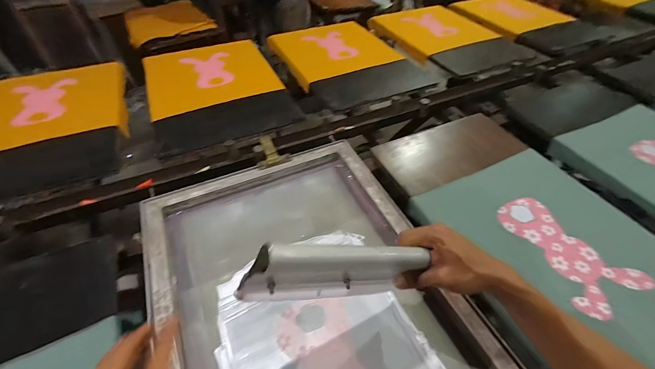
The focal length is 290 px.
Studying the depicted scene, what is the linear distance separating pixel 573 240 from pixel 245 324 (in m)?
0.641

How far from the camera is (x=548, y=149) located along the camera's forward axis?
0.857 m

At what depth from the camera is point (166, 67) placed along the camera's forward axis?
98.9 cm

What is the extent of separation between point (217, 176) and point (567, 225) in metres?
0.836

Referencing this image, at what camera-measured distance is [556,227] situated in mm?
591

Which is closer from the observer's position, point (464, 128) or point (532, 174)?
point (532, 174)

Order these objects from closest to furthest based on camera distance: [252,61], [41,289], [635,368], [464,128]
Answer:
[635,368] → [41,289] → [464,128] → [252,61]

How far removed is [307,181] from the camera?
0.638 meters

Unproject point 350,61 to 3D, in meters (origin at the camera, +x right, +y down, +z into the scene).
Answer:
(0.085, -0.454, 1.062)

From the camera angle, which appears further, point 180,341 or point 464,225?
point 464,225

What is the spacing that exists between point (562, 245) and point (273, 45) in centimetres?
118.1

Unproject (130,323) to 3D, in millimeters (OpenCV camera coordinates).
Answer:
(-331, 233, 484)

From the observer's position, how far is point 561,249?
55.8 centimetres

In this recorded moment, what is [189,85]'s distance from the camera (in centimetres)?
95.1

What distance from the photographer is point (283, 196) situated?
2.036 ft

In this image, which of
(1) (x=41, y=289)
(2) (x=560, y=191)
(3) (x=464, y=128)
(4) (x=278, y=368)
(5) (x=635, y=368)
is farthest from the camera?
(3) (x=464, y=128)

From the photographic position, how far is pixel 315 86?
99.8 cm

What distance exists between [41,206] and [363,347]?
0.685 metres

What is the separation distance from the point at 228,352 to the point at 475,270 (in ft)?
1.208

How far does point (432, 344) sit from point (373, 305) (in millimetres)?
105

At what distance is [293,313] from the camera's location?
47.2 centimetres

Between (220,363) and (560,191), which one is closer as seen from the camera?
(220,363)

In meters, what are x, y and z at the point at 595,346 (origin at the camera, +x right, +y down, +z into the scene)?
(0.273, 0.165, 0.293)
